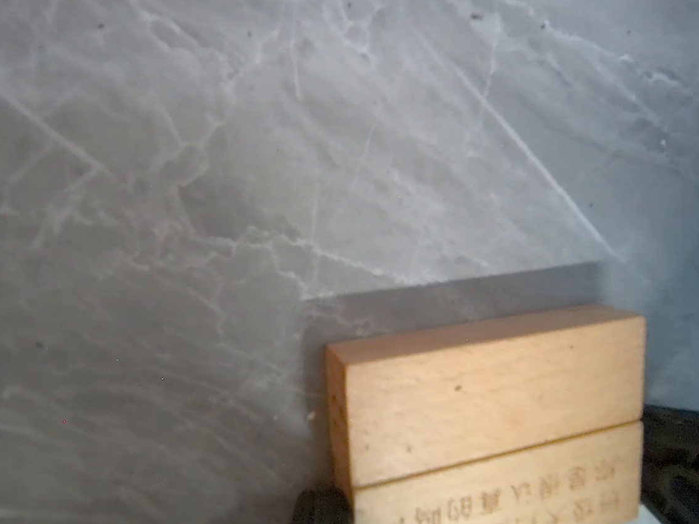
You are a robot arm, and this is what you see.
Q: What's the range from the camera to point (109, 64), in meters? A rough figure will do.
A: 0.08 m.
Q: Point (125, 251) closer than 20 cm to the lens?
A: Yes.
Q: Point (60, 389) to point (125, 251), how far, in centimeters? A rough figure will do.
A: 3 cm.
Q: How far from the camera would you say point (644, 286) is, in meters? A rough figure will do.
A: 0.12 m.
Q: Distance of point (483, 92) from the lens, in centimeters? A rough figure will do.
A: 10 cm.
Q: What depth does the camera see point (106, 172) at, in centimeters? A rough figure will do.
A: 8 cm.
